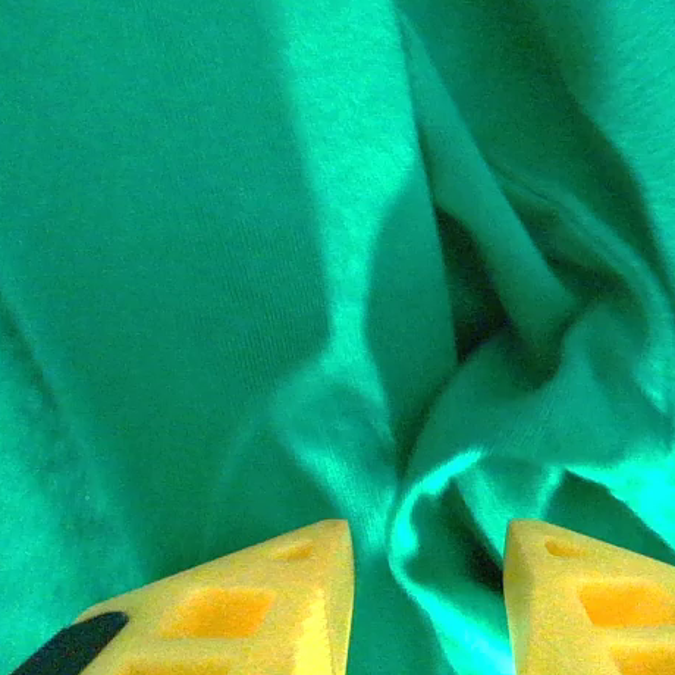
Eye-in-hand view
- the shirt @ 536,278 horizontal side vs hand: right
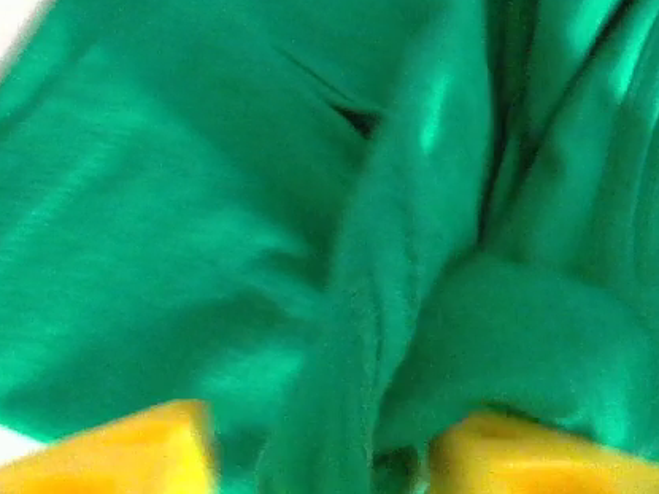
- the t-shirt @ 191,185 horizontal side vs hand: left
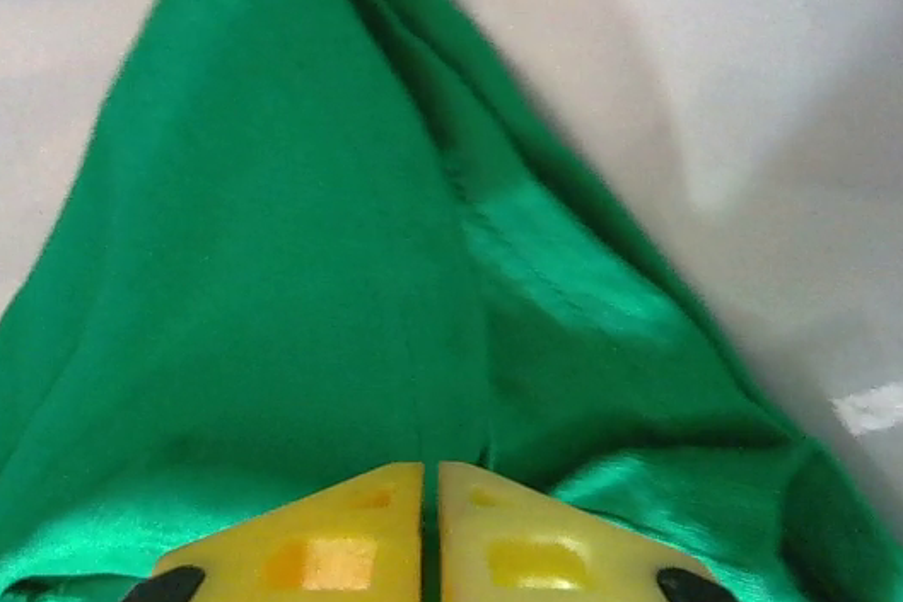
- the t-shirt @ 272,239 horizontal side vs hand: left
